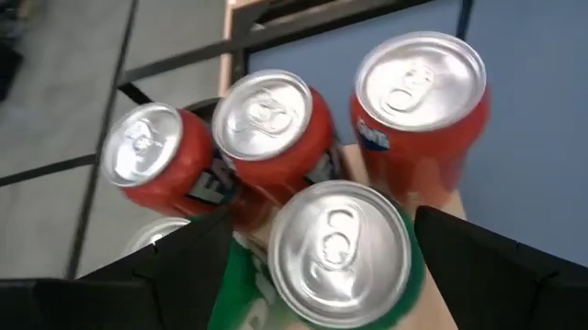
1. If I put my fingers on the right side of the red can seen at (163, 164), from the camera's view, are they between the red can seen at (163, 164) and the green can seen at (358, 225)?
Yes
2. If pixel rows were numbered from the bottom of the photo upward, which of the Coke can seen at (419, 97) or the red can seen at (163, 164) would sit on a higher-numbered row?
The Coke can
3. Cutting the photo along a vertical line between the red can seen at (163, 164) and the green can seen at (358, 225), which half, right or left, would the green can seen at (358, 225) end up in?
Right
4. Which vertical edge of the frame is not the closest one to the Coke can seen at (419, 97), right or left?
Left
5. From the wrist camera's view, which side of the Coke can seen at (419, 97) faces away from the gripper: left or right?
Right
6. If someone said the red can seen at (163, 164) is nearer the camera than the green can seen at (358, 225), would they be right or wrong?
Wrong
